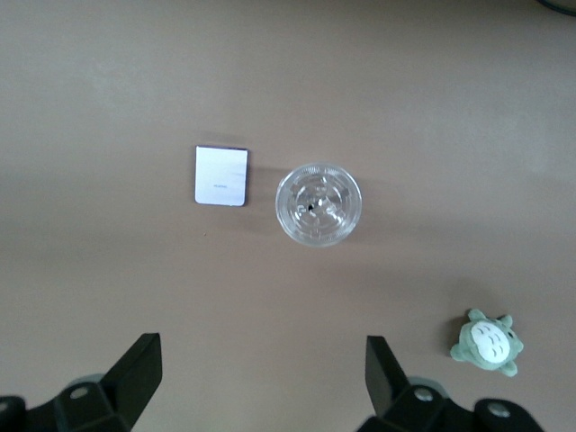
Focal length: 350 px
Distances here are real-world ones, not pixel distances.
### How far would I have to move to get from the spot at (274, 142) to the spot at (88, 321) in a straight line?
43.1 cm.

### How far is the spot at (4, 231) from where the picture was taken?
54.5 cm.

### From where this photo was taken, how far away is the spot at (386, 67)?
50.6 cm.

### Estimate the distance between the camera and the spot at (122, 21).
48.5 cm.

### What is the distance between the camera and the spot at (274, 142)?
52.6 cm.

